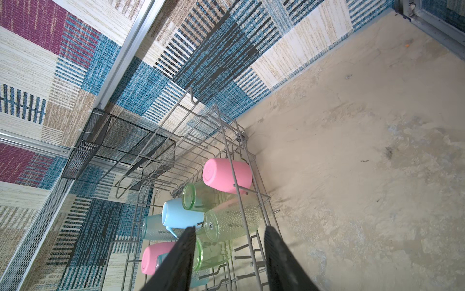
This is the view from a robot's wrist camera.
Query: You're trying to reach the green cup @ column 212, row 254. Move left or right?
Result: left
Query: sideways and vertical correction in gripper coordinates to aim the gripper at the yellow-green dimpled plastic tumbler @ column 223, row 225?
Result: left: 9 mm / down: 176 mm
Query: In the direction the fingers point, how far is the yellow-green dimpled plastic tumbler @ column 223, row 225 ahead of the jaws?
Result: 145 mm
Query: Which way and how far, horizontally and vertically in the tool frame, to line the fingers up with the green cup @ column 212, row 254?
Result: left: 34 mm / down: 249 mm
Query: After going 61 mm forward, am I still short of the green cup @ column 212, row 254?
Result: yes
